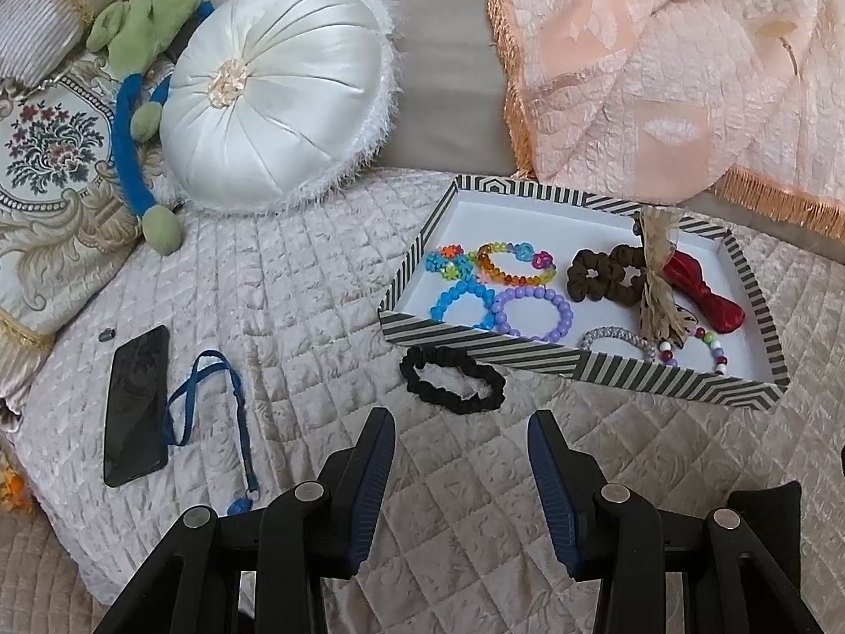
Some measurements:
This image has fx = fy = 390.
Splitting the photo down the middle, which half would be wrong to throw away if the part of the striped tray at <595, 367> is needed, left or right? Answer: right
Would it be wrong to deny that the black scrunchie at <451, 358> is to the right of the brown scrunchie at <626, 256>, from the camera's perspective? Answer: no
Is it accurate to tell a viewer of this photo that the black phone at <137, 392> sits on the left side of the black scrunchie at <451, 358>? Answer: yes
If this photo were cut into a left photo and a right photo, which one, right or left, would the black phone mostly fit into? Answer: left
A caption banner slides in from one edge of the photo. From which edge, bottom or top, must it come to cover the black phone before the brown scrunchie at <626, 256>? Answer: bottom
